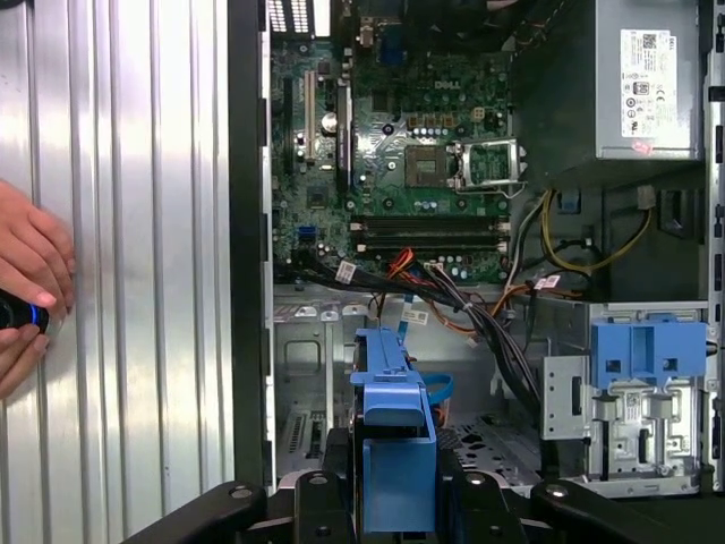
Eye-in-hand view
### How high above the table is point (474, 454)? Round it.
8 centimeters

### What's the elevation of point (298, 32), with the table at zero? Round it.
3 centimeters

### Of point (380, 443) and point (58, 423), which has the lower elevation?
point (58, 423)

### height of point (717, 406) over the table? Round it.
16 centimeters

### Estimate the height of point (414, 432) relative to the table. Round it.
34 centimeters

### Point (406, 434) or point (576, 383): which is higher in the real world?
point (406, 434)

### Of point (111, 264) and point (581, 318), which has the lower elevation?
point (111, 264)

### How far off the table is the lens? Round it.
47 centimeters

